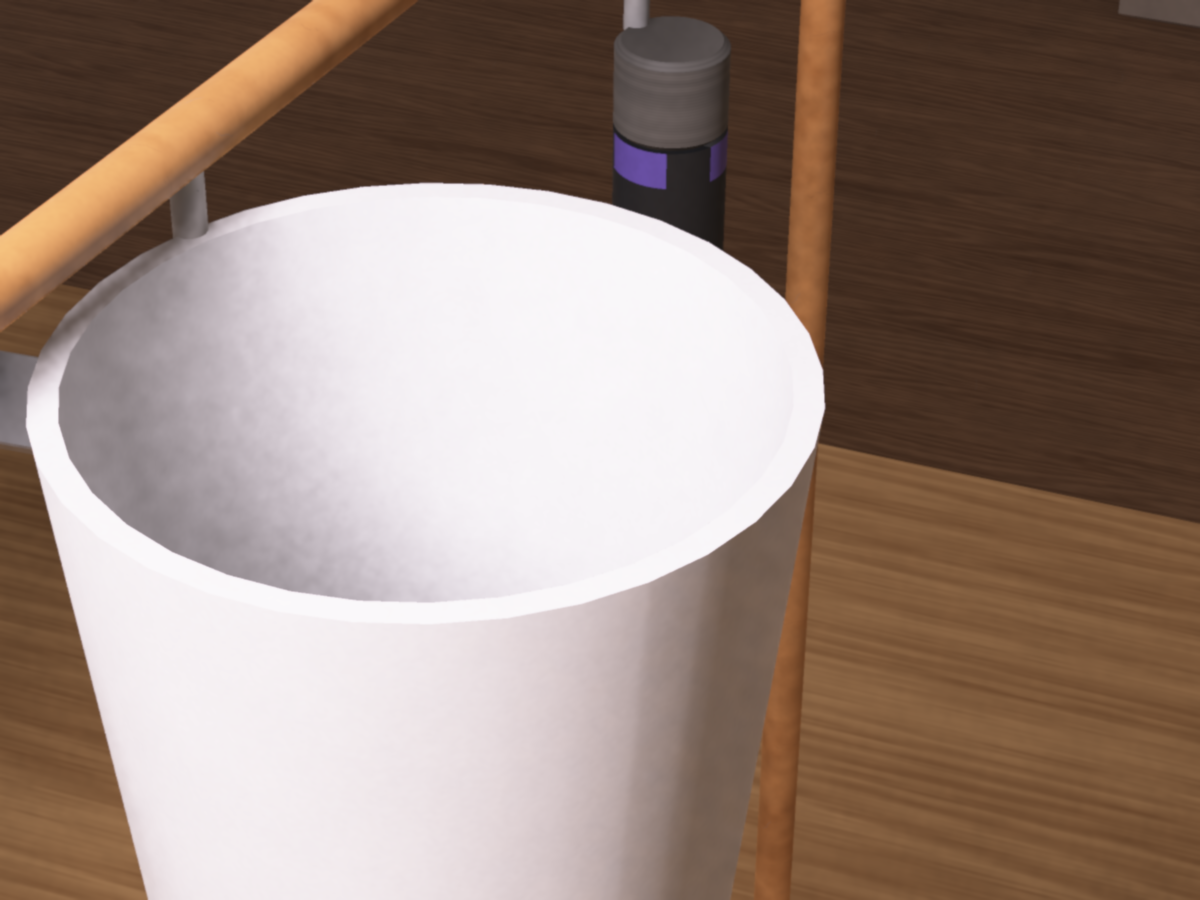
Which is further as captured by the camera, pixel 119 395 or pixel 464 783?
pixel 119 395

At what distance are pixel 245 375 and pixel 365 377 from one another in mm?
15

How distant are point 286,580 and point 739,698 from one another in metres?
0.069

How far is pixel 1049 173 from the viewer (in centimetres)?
270.9

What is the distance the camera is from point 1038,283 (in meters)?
2.546

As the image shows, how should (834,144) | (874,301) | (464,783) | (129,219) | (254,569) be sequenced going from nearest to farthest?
(464,783)
(129,219)
(254,569)
(834,144)
(874,301)

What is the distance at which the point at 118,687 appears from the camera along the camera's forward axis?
27.9 centimetres

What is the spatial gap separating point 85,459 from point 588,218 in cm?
6.1

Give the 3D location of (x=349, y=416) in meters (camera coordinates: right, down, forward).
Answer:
(-0.028, -0.004, 0.326)

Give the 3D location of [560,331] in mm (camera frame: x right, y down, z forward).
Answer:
(-4, -13, 320)

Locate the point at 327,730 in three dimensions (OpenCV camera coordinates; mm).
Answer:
(-25, 26, 263)

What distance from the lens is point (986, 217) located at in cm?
264.1

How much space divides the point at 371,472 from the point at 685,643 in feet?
0.238

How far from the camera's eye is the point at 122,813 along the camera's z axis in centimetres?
91.5

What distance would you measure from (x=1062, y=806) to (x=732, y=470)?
25.09 inches

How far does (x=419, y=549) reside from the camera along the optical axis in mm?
336

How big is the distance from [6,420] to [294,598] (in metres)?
0.474

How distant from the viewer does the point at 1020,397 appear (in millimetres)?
2396

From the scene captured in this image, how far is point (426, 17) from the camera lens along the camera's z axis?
9.737 ft

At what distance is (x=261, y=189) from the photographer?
2.672 meters

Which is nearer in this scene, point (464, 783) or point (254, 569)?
point (464, 783)

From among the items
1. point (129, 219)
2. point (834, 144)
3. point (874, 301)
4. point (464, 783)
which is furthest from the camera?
point (874, 301)
